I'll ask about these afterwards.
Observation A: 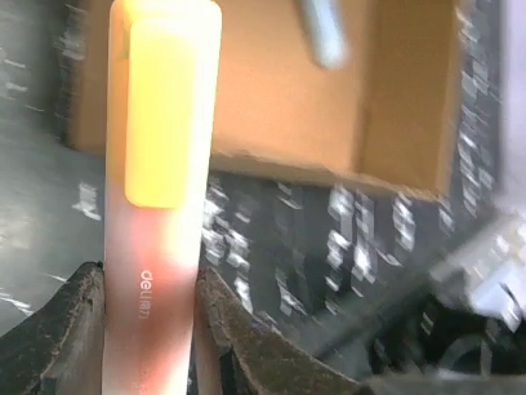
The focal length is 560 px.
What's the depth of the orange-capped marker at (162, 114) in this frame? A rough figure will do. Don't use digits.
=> eleven centimetres
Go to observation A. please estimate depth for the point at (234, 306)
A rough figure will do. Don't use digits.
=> eleven centimetres
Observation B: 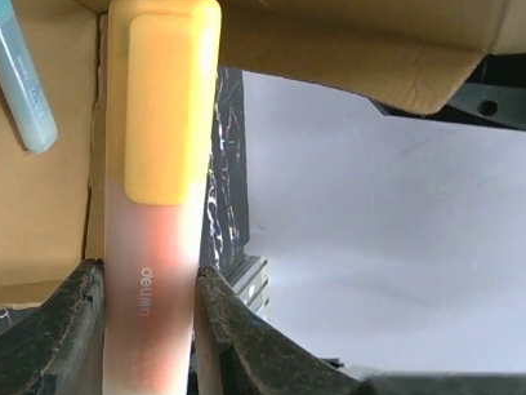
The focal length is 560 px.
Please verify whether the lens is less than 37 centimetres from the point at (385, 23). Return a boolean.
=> true
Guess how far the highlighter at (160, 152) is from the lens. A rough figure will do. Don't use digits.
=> twelve centimetres
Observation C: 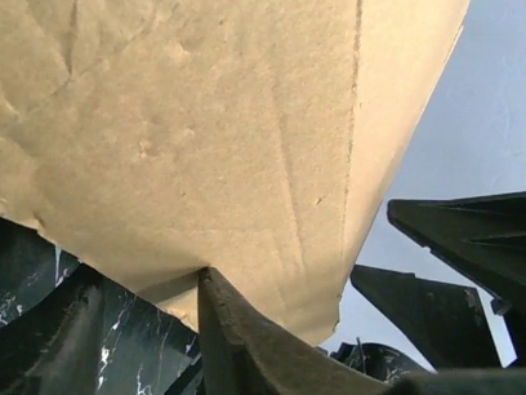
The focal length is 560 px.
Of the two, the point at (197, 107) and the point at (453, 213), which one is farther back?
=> the point at (453, 213)
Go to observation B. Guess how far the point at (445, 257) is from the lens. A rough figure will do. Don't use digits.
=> seventy centimetres
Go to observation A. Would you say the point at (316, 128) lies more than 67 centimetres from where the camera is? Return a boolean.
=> false
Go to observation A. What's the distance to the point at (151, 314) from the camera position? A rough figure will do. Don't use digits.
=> thirteen centimetres
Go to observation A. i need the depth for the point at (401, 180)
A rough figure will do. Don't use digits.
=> forty-two centimetres
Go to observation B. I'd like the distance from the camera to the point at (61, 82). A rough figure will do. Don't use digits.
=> thirty-three centimetres
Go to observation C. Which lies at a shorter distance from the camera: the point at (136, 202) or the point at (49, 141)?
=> the point at (49, 141)
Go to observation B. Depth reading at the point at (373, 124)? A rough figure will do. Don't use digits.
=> sixty-eight centimetres
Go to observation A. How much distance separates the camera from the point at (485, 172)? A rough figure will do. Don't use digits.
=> sixty-eight centimetres
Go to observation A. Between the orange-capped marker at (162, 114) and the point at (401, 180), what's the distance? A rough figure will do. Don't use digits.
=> thirty-two centimetres
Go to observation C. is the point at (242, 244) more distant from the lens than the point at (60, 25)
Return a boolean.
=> true
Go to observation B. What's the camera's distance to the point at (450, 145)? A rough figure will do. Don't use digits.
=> sixty-six centimetres
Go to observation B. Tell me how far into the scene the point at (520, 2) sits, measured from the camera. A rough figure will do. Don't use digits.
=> twenty-four centimetres
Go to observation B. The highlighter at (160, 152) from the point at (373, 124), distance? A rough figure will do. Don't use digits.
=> fifty-eight centimetres
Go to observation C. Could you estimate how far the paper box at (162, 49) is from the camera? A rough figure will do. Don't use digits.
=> eight centimetres
